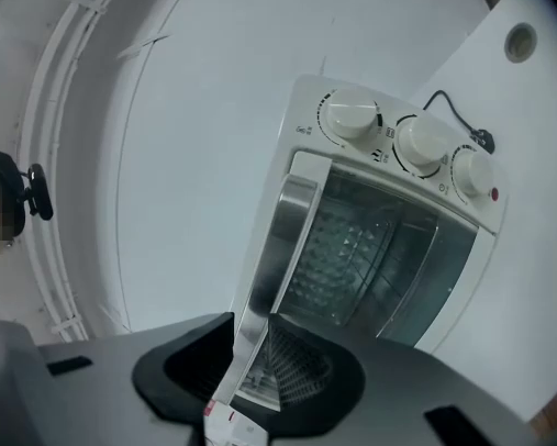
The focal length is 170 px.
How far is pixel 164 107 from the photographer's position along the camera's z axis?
623 mm

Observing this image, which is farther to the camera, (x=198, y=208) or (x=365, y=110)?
(x=198, y=208)

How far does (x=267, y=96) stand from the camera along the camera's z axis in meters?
0.543

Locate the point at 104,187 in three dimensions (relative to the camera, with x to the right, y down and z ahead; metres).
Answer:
(-1.253, -0.300, 0.813)

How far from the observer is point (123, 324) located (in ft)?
3.513

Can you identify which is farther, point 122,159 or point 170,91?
point 122,159

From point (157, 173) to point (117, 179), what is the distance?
0.448 m

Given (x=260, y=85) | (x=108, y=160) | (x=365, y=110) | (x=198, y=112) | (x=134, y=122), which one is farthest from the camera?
(x=108, y=160)

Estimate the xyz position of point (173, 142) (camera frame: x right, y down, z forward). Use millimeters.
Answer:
(-480, -393, 643)

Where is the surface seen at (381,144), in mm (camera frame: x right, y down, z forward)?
(81, -61, 116)

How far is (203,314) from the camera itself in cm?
76.6

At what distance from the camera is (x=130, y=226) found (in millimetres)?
790

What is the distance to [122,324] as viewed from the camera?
1.076 m

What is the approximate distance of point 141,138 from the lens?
678 millimetres

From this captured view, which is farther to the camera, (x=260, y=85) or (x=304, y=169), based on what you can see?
(x=260, y=85)

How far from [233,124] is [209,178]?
0.779 ft

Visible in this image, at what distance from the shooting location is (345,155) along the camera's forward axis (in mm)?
127

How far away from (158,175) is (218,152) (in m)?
0.363

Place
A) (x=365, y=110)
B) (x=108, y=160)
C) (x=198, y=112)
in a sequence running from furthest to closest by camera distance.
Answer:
(x=108, y=160)
(x=198, y=112)
(x=365, y=110)

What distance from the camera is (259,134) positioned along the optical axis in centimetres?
57.4

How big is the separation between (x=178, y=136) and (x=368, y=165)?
81.0cm

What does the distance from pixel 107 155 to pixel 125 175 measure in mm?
348

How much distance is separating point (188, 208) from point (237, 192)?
260 millimetres
